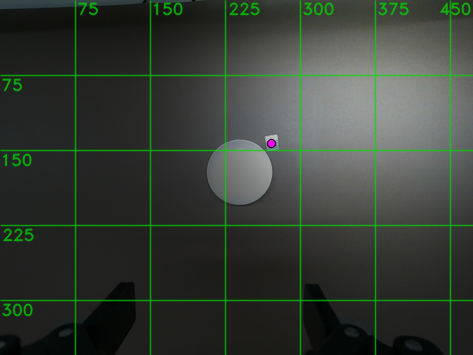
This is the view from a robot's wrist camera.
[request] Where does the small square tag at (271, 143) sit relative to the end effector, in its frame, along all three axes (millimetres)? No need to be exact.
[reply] right by 74, up by 100, forward by 407
